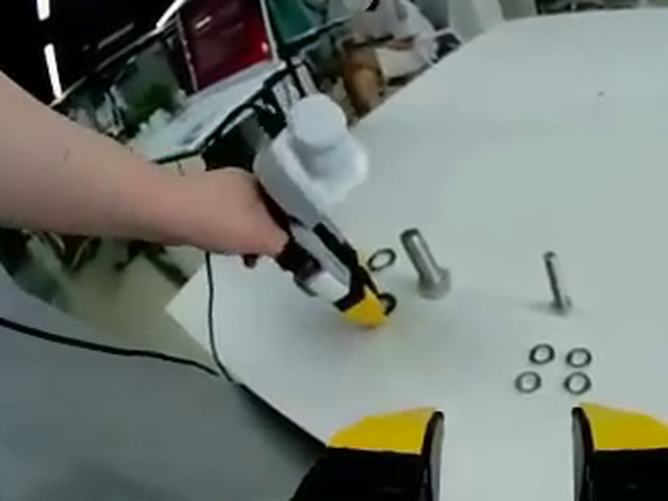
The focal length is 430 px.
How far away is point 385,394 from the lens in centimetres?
33.8

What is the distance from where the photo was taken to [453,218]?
1.543 ft

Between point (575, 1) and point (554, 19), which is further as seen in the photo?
point (575, 1)

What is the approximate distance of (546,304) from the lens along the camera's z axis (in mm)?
318

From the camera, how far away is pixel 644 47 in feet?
1.949

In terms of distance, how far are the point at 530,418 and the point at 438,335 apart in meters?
0.117

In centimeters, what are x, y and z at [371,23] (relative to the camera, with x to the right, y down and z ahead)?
(14.6, -135.1, 235.3)

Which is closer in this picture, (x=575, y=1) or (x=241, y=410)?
(x=241, y=410)

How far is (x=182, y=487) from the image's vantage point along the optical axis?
0.375 meters

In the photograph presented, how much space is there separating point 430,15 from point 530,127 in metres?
2.372

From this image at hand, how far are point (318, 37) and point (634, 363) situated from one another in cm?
219.2

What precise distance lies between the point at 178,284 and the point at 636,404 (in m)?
2.680

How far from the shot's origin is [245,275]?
2.018 ft

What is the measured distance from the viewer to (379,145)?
735 mm

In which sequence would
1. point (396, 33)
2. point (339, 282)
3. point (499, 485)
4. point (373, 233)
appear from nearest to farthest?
point (499, 485), point (339, 282), point (373, 233), point (396, 33)

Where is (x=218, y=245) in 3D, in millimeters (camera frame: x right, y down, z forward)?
(-87, -3, 315)

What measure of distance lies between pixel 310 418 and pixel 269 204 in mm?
182

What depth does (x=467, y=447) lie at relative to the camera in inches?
10.48

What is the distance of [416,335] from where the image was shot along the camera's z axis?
370 millimetres

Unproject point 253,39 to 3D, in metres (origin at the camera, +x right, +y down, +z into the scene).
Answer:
(-0.190, -0.408, 0.795)

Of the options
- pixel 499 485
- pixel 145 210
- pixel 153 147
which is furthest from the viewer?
pixel 153 147

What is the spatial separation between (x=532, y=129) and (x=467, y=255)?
0.856ft

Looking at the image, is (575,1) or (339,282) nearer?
(339,282)
